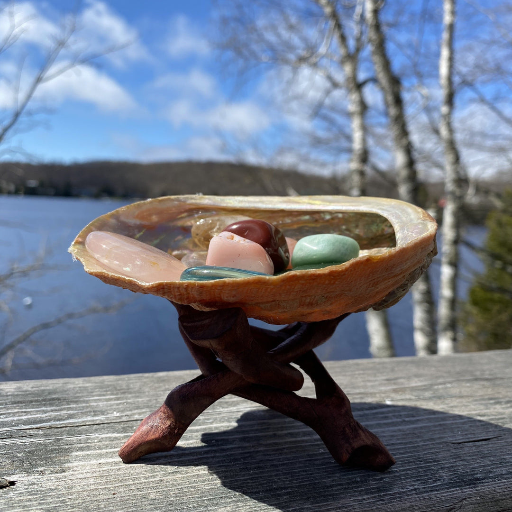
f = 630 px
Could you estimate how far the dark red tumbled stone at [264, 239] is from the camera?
~24.3 centimeters.
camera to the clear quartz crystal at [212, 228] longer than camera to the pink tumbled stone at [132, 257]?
Yes.
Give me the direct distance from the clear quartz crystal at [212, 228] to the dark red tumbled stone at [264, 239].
~4.3 centimeters.
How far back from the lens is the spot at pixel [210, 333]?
~21.5 centimeters.
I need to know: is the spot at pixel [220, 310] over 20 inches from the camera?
No.
